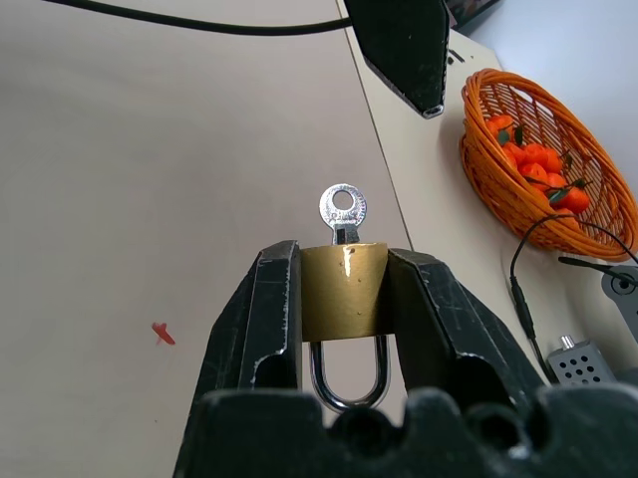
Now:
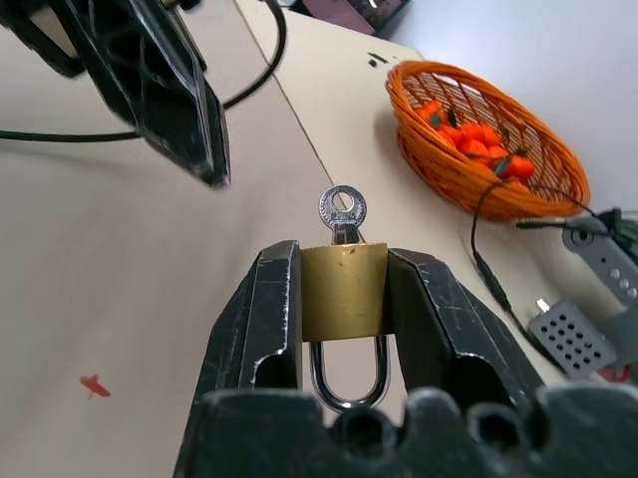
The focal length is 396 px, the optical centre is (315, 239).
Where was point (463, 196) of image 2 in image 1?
[512, 218]
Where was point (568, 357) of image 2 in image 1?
hidden
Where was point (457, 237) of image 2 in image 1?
[497, 258]
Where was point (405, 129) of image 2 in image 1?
[471, 141]
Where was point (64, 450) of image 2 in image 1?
[133, 384]
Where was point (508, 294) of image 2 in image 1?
[535, 323]
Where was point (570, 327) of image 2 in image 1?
[589, 369]
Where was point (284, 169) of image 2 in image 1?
[349, 160]
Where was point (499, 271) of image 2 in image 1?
[531, 298]
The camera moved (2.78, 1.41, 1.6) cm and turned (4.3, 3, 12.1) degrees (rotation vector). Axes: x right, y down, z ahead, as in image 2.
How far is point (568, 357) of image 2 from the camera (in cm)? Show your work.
Match in image 1: hidden, so can't triangulate
Depth ≈ 35.5 cm
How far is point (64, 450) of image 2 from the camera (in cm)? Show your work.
Match in image 1: (133, 384)
Lens distortion: small
Corrected for the turn = (133, 384) rotated by (-4.3, -3, -12.1) degrees = (141, 462)
Shift in x = 141 - 64 = 77 px
Pixels from centre = 141 - 315 = -174 px
Depth = (focal length × move right - pixels from centre × move ahead) / shift = (396 × 2.78 - (-174) × 1.6) / 77 = (1100.88 - (-278.4)) / 77 = 1379.28 / 77 = 17.9 cm
